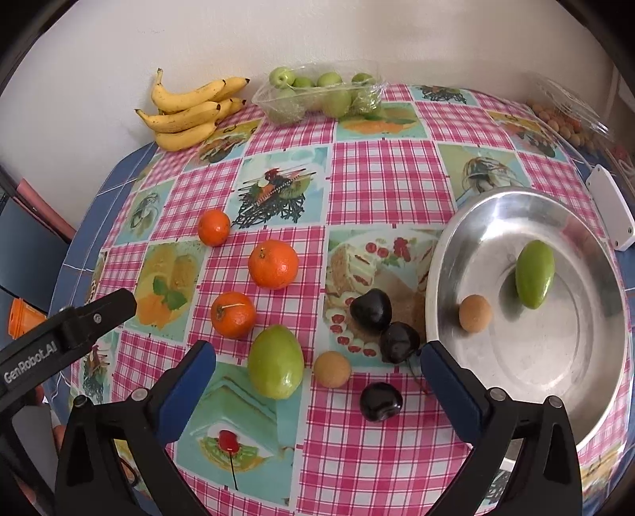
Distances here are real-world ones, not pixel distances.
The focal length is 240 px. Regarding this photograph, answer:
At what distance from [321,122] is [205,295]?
275 mm

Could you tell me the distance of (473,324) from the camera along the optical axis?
14.1 cm

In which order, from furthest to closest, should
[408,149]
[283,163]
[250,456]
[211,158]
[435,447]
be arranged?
1. [211,158]
2. [283,163]
3. [408,149]
4. [250,456]
5. [435,447]

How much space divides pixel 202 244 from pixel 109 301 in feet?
0.516

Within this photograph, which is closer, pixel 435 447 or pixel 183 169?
pixel 435 447

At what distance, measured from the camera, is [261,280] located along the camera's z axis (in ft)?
0.599

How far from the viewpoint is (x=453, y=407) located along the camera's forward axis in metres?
0.069

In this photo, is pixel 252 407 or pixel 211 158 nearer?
pixel 252 407

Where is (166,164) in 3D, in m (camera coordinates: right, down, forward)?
(-0.290, -0.210, 0.373)

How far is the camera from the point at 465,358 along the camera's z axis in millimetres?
145

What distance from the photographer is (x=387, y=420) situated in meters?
0.142

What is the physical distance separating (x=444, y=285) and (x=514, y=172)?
19.9cm

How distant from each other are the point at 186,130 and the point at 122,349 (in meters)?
0.386

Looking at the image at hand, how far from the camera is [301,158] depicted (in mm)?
270

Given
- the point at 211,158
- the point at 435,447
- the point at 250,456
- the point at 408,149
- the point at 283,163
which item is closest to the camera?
the point at 435,447

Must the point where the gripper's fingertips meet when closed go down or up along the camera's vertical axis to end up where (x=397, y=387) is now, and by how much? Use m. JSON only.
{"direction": "down", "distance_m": 0.044}

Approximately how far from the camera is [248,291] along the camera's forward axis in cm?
21.1

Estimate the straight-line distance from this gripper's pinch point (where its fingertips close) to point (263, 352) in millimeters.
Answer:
44

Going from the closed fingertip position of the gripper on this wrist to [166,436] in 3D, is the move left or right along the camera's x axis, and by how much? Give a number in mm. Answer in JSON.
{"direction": "left", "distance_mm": 49}

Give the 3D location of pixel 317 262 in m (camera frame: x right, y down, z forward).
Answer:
(0.001, -0.009, 0.207)

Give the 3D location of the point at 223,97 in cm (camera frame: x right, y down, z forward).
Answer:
(-17.7, -33.4, 35.2)

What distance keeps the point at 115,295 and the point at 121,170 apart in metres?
0.631

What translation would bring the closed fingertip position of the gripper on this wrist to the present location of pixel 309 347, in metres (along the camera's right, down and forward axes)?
(-0.006, 0.020, 0.049)

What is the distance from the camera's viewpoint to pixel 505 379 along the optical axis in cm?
12.9

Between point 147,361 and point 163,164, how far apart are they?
376 millimetres

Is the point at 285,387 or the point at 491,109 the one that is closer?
the point at 285,387

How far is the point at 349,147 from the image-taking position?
0.261 m
